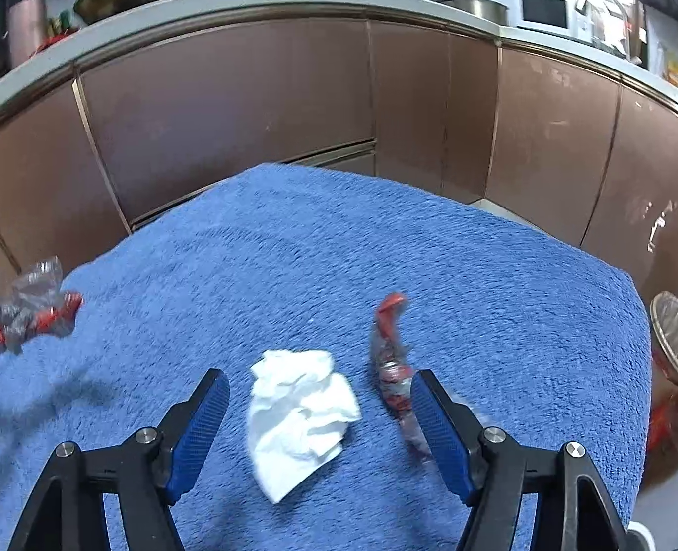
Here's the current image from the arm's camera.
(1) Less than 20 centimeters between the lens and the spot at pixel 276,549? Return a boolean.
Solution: true
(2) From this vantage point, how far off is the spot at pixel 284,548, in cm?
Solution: 10.4
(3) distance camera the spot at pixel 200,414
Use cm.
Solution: 7.9
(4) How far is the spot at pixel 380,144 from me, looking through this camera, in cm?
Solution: 70.0
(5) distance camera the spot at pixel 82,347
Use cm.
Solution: 20.6
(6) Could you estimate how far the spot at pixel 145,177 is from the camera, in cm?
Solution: 43.3
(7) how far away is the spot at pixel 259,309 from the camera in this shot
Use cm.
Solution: 23.2
